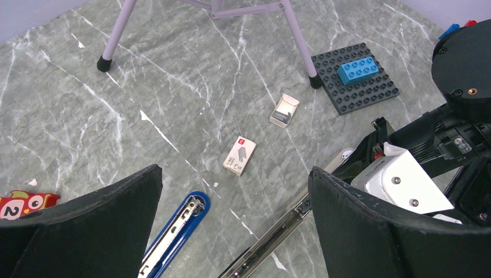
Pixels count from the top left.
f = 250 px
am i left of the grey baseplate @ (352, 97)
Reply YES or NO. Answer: YES.
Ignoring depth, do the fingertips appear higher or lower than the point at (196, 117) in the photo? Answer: Lower.
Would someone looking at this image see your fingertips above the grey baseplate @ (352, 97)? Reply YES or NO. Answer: NO.
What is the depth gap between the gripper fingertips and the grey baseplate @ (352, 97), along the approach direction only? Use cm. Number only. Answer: 25.9
